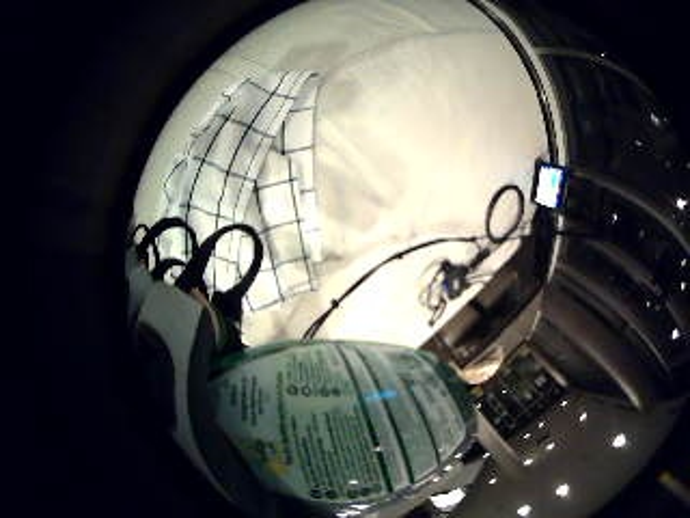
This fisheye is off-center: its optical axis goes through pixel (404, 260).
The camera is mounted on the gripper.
Let me know whether the surface at [481, 160] is farther from the camera than 10 cm.
=> yes
How far away does the surface at [533, 134] sit from the point where this was shot? (in centimeters)
=> Approximately 30 cm.
So how far away from us is the surface at [505, 227] in this picture? (in centimeters)
=> Around 39 cm.
How far into the scene is the surface at [488, 301], counting from the camera? (in centimeters)
=> It's about 122 cm away.
What distance is the surface at [471, 219] from the camera at? (in centimeters)
=> I'd say 33 cm.
What's the range from the camera to the surface at [272, 260]? (in centimeters)
=> 20 cm, roughly.
Report the depth value at the surface at [322, 150]. (in centimeters)
=> 17 cm from the camera.
